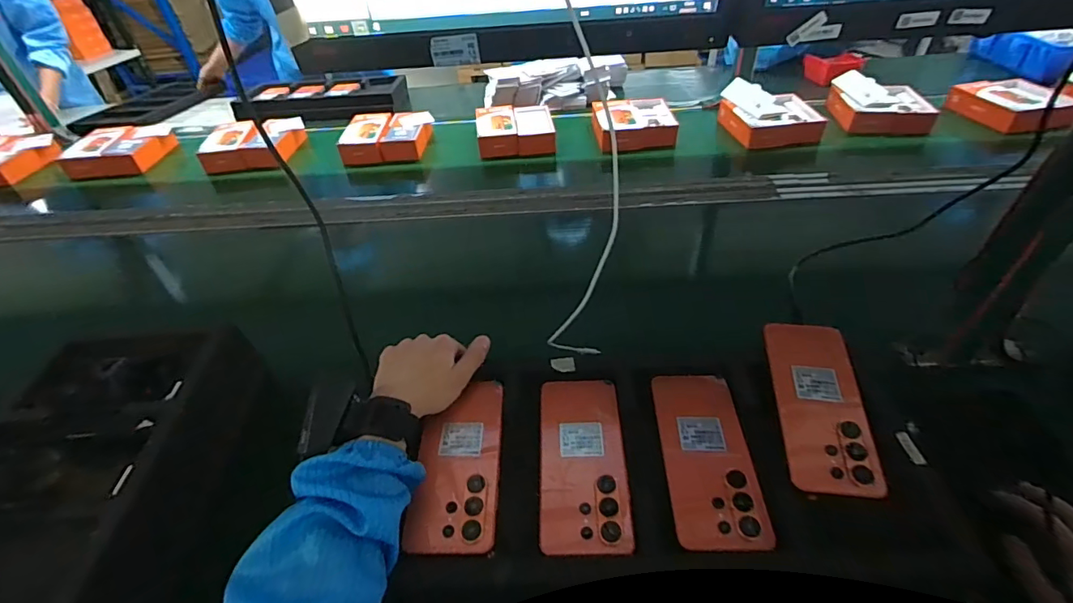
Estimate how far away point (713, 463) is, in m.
0.429
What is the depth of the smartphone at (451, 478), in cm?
44.7
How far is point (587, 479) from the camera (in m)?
0.440
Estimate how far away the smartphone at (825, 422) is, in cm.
46.8
